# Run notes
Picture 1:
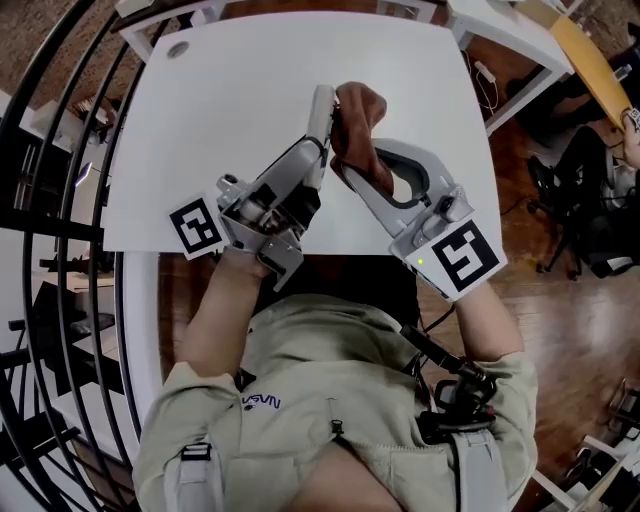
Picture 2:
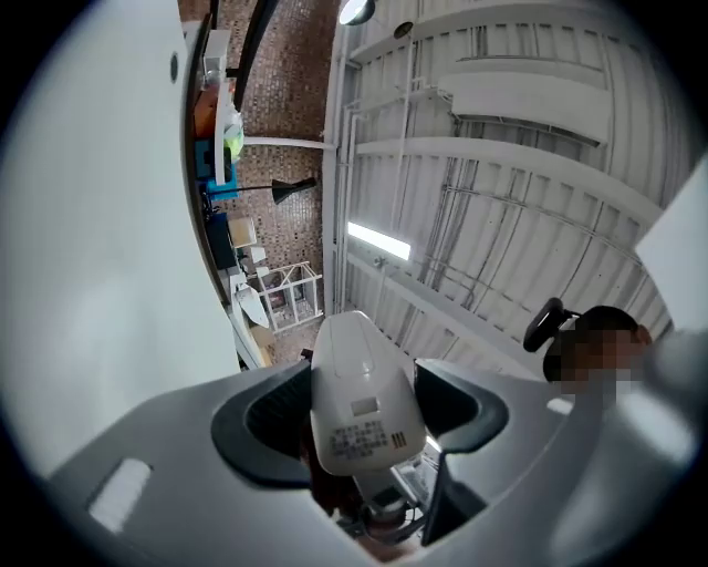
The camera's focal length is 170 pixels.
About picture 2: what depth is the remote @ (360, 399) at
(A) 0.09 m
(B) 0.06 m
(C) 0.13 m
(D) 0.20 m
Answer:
(A) 0.09 m
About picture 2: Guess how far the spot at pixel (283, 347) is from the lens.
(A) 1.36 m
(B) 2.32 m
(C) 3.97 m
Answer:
(C) 3.97 m
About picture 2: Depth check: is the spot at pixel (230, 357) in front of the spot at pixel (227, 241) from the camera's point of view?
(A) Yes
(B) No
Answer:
(A) Yes
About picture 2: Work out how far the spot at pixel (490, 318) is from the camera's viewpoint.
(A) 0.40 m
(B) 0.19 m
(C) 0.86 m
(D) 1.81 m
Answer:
(D) 1.81 m
